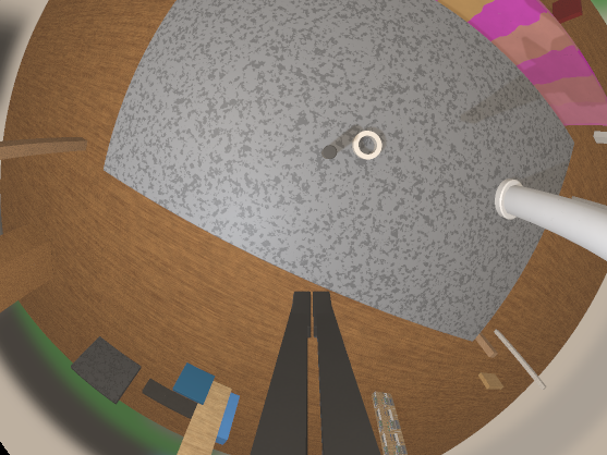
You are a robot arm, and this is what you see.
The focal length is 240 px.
Q1. Tell me if the spot at pixel (73, 206) is farther away than the cylinder at (329, 151).
A1. yes

Q2. Would you say the spot at pixel (373, 360) is behind the spot at pixel (142, 169), depth-wise, from the camera's view?
A2. yes

Q3. Determine whether the spot at pixel (86, 136) is positioned farther from the camera than the spot at pixel (530, 99).
A3. yes

Q4. If I'm looking through this camera, how far away is the spot at pixel (244, 10)?
A4. ~31.9cm

